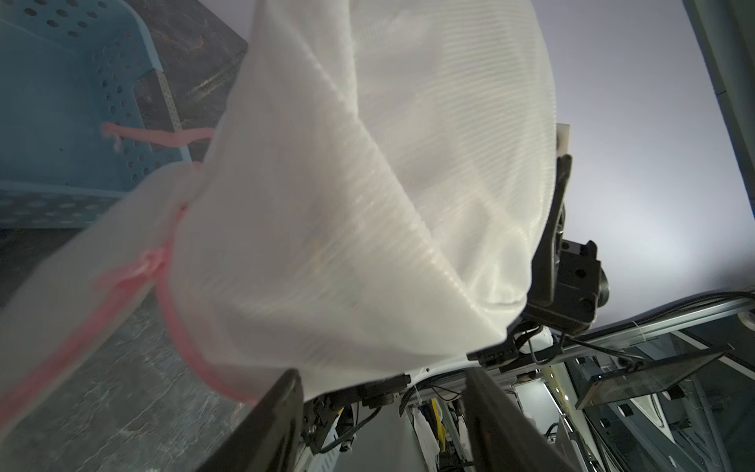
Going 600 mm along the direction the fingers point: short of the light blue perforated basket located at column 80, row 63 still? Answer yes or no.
No.

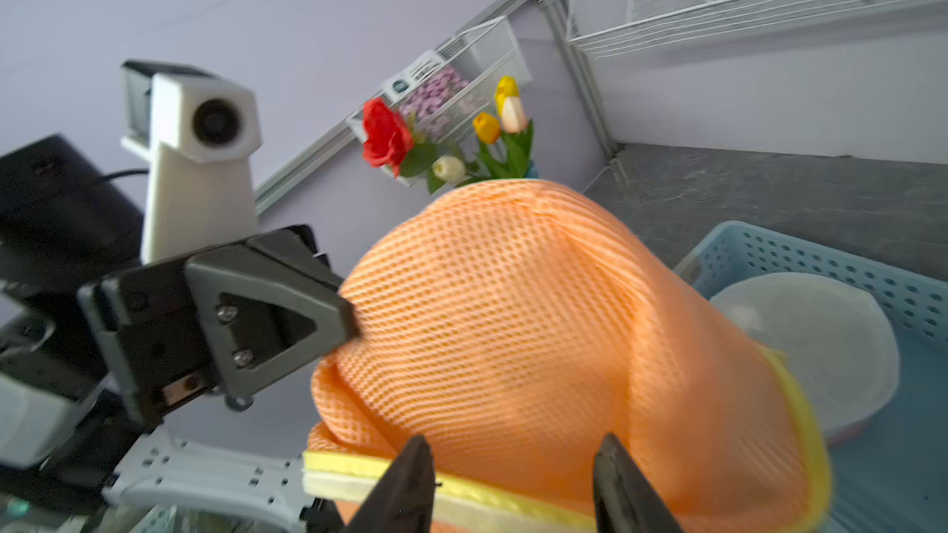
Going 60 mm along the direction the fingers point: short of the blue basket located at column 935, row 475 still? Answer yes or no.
Yes.

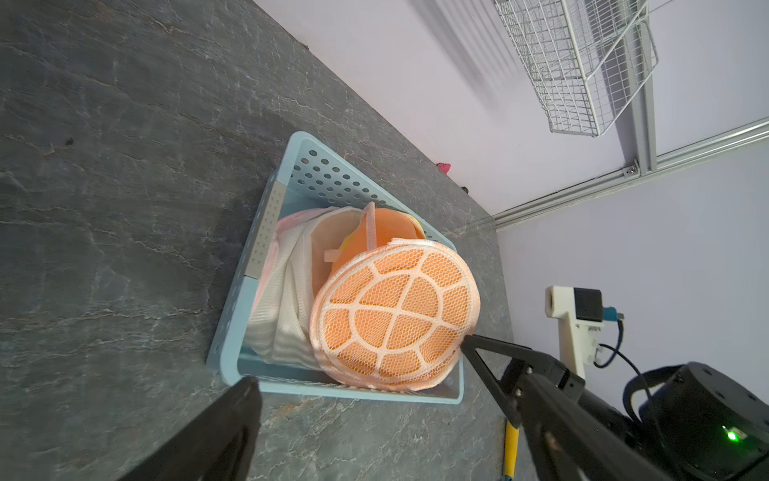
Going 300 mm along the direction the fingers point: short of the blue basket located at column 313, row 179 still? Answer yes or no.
No.

